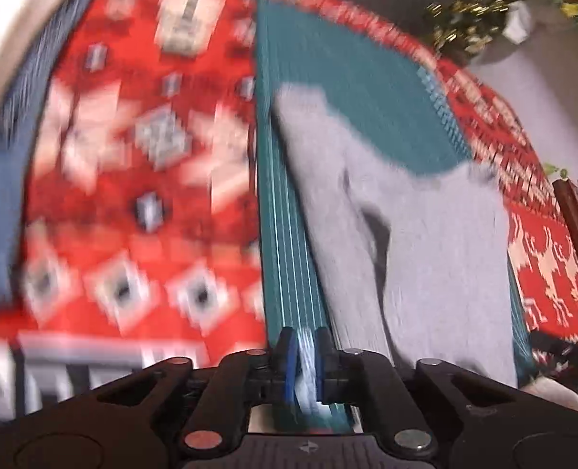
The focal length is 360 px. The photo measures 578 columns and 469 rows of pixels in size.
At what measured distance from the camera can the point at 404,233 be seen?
25.0 cm

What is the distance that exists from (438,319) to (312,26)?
351 mm

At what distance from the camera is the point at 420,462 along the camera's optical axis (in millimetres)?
50

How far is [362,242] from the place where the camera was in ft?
0.751

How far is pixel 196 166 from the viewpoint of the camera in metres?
0.219

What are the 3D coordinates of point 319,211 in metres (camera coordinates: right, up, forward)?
(0.019, 0.014, 0.226)

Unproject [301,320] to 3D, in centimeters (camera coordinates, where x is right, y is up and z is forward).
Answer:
(0.7, -5.0, 20.3)

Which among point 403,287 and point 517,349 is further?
point 517,349

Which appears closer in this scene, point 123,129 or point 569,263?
point 123,129

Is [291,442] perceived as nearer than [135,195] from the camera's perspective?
Yes

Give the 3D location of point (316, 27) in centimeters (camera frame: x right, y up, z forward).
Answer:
(3.0, 25.0, 37.7)

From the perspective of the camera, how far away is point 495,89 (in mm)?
1306

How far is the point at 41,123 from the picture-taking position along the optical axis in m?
0.180

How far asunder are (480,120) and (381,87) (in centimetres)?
24.0

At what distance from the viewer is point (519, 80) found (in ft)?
3.867

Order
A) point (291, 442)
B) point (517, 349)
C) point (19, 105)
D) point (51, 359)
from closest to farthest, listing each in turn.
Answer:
point (291, 442) < point (51, 359) < point (19, 105) < point (517, 349)

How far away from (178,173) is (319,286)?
112 mm

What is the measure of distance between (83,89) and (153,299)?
0.159 m

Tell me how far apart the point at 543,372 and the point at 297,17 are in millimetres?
505

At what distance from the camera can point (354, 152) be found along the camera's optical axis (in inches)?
10.19

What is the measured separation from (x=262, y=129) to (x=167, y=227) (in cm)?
10.9

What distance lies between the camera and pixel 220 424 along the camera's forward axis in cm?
6.3

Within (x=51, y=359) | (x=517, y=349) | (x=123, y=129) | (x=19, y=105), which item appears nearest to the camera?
(x=51, y=359)
